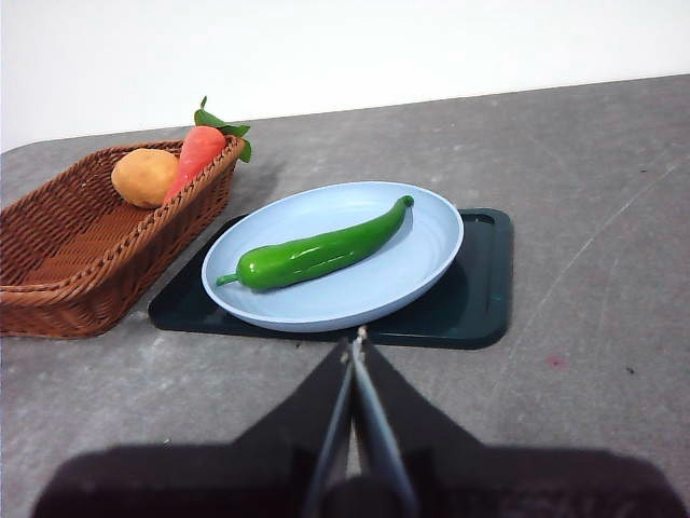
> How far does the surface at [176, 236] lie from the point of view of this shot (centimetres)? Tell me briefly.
Looking through the camera, the surface at [176, 236] is about 41.9 centimetres away.
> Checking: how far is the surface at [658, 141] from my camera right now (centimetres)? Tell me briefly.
The range from the camera to the surface at [658, 141] is 47.2 centimetres.
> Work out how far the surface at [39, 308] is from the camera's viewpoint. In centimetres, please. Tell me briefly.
Looking through the camera, the surface at [39, 308] is about 31.1 centimetres away.
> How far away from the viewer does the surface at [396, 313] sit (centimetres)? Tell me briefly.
The surface at [396, 313] has a depth from the camera of 31.8 centimetres.
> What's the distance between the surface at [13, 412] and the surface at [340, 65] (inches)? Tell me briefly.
A string stretched from the surface at [13, 412] to the surface at [340, 65] would measure 23.0 inches.
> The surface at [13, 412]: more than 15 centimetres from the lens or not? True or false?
true
